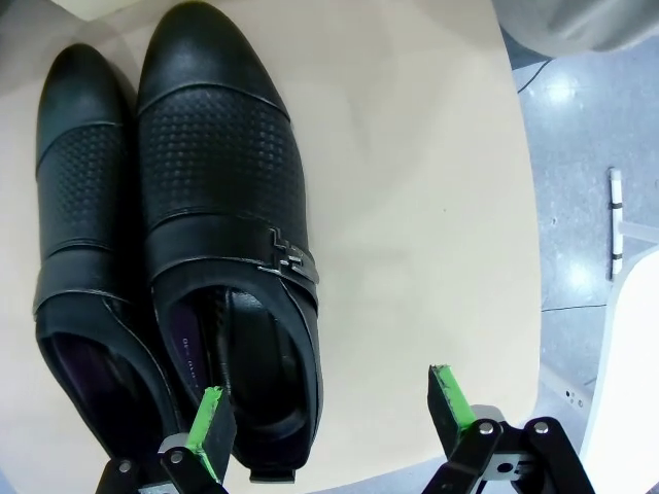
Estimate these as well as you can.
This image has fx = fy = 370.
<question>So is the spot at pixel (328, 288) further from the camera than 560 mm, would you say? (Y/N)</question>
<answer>N.</answer>
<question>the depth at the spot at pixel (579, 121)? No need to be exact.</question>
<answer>Roughly 1165 mm.</answer>
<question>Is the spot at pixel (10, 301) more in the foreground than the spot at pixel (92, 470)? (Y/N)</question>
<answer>Y.</answer>
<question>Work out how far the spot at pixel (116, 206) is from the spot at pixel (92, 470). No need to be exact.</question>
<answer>Roughly 281 mm.</answer>
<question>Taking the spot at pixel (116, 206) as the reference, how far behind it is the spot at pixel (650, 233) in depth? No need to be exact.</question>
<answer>Roughly 893 mm.</answer>
